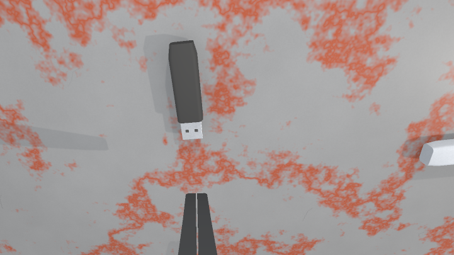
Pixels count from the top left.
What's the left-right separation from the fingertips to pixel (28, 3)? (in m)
For pixel (28, 3): 0.081 m to the left.

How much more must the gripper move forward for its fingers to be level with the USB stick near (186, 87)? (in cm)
Approx. 3.1 cm.

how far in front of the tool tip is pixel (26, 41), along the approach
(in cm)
4.5 cm in the pointing direction.

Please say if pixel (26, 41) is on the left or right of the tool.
For pixel (26, 41), it's left.

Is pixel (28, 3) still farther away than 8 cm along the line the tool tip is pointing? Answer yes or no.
no

